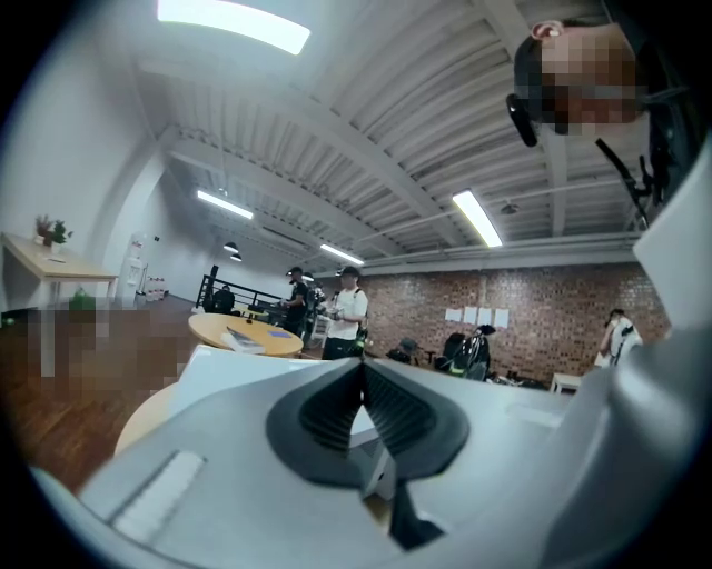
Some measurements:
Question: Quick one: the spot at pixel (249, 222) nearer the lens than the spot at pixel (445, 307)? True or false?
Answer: False.

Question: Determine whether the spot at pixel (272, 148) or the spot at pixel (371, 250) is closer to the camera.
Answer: The spot at pixel (272, 148).

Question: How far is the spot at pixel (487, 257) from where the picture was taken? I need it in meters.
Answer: 2.31 meters.

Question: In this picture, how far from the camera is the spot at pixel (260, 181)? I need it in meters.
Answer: 2.04 meters.

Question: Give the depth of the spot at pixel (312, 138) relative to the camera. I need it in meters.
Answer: 1.48 meters.

